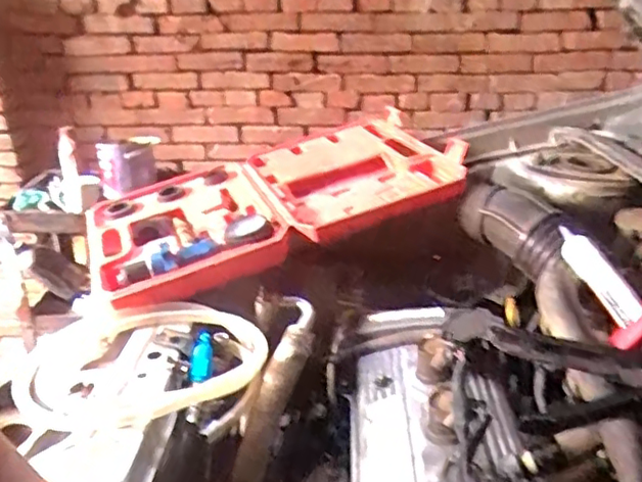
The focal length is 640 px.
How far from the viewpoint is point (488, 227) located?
2.474 feet

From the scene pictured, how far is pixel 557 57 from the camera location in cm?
216.3

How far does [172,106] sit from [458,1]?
985 mm

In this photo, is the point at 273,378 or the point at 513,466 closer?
the point at 513,466

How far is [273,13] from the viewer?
6.466ft

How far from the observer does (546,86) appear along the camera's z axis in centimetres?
223.8

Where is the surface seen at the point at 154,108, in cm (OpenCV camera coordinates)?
(-55.9, -44.5, 216.3)

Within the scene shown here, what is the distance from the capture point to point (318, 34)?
2019 mm

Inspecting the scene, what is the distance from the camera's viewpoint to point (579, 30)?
2.09 metres

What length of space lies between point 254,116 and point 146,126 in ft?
1.20

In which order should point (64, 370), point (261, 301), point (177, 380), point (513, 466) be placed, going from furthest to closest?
point (64, 370), point (261, 301), point (177, 380), point (513, 466)

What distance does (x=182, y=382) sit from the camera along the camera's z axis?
611 mm

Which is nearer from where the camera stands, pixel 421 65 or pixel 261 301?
pixel 261 301

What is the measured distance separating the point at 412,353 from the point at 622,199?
0.34 metres

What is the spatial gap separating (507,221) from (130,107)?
170.4cm

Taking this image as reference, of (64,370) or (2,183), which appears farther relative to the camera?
(2,183)

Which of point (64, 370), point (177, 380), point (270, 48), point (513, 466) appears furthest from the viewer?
point (270, 48)

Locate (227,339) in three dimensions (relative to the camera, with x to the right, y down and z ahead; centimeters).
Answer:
(-9.7, 10.3, 66.9)

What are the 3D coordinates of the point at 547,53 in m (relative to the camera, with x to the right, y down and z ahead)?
(0.771, -0.639, 2.189)

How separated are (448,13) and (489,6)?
201 mm

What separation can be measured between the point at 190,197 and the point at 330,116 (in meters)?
1.34

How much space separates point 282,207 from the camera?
0.80m

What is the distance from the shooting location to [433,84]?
216.6 centimetres
